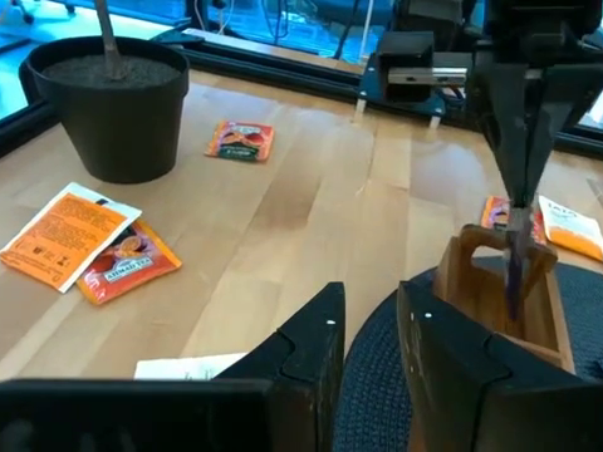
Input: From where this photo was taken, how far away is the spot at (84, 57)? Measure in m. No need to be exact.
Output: about 0.37 m
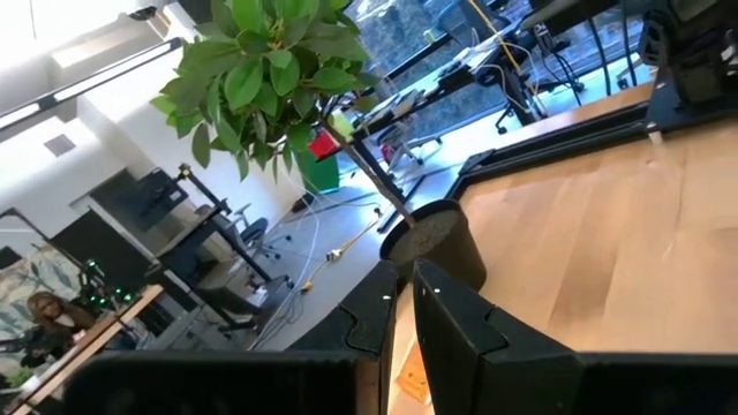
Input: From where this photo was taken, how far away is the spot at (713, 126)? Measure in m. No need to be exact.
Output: about 0.42 m
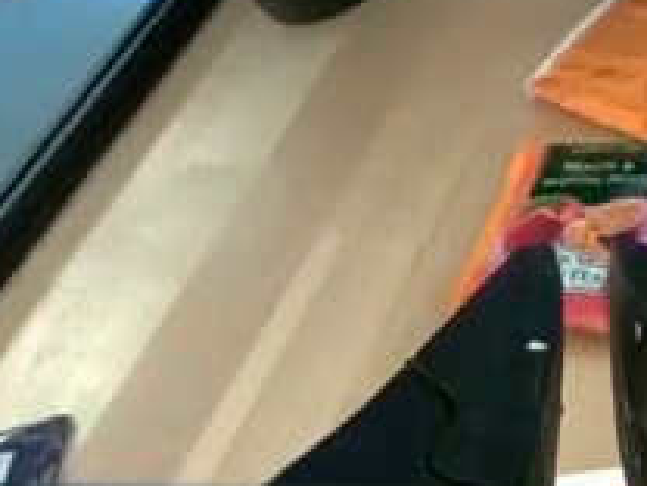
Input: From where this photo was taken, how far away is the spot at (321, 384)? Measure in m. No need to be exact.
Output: about 0.32 m
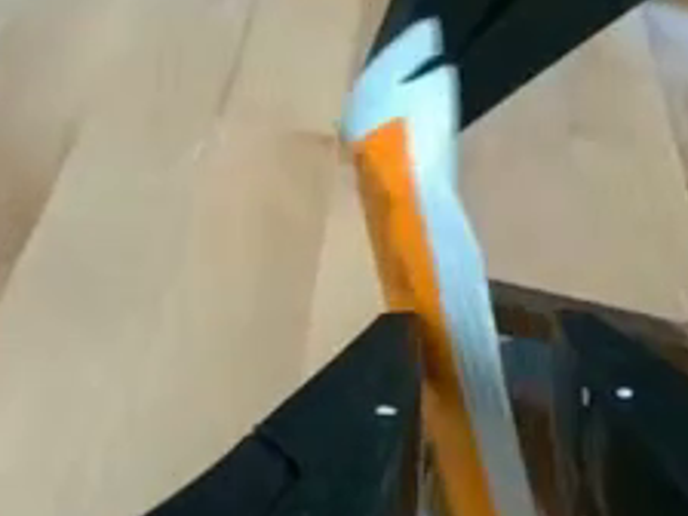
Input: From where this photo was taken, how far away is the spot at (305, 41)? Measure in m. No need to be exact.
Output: about 0.42 m
